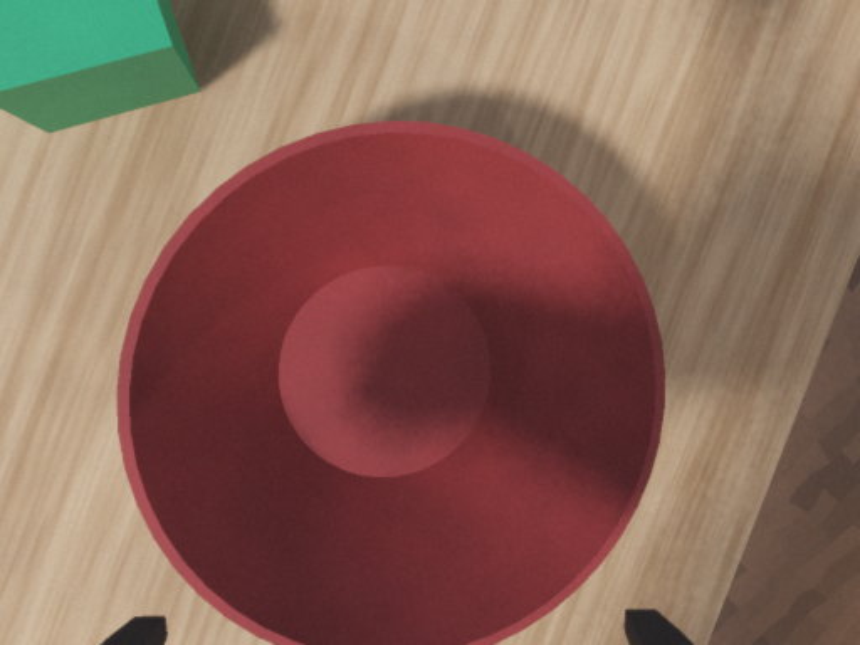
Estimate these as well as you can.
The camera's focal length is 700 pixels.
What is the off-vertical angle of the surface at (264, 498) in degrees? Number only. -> 34
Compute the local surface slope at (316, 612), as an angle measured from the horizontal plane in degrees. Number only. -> 59
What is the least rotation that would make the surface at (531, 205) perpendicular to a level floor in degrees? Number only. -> 31
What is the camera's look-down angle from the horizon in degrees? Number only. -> 79
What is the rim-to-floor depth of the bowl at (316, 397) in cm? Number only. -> 6
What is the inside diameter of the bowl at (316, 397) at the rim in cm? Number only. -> 15
